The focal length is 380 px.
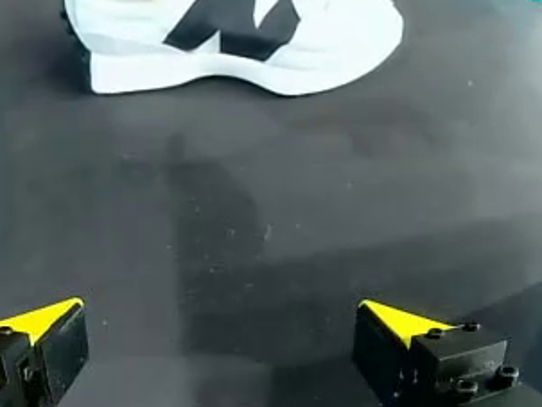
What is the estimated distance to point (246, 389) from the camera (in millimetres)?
221

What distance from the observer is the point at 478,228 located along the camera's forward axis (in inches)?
11.29

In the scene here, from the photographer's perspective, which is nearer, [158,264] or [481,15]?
[158,264]

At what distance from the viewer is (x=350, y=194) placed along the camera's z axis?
0.925ft

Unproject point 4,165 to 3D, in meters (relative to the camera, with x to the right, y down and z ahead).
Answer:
(-0.214, -0.027, 0.249)

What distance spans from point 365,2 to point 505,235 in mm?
235

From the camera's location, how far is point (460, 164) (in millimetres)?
308

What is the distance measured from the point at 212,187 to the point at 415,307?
0.568ft

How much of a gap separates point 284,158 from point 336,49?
0.099 meters

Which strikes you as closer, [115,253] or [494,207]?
[115,253]

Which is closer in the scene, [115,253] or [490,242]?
[115,253]

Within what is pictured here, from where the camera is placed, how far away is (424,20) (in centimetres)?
37.9

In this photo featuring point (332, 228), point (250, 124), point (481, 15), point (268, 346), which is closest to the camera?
point (268, 346)

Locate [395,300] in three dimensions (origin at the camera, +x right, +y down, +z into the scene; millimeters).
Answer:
(91, 70, 256)

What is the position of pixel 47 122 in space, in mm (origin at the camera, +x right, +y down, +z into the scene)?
(-184, -65, 268)

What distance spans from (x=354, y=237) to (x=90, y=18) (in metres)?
0.248

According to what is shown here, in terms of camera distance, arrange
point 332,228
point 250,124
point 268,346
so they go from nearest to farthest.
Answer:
1. point 268,346
2. point 332,228
3. point 250,124

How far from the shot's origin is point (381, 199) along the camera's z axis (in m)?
0.284

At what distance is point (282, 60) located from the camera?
0.281 m

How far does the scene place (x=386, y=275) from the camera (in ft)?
0.859

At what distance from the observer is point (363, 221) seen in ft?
0.902

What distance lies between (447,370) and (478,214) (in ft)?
0.866

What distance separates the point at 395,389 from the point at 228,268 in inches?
6.74
